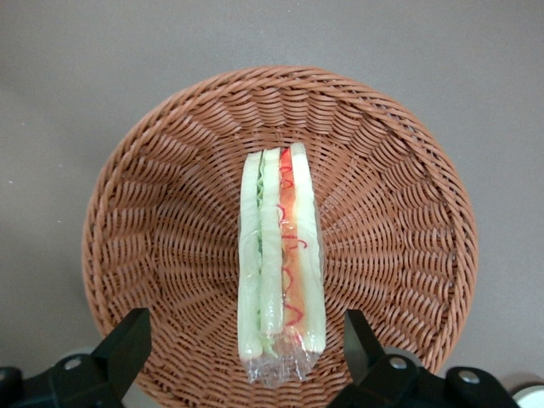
Is the camera more than 7 inches away from the spot at pixel x=225, y=80? Yep.
Point to the sandwich, then give the depth in inches. x=281, y=263, 7.5 inches
What's the distance to the spot at pixel x=13, y=79 from the camera position in inches? Leave out the unit. 10.9
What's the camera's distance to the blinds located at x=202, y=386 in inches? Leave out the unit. No blinds in view.
Where in the image can you see the reddish-brown wicker basket? x=170, y=170
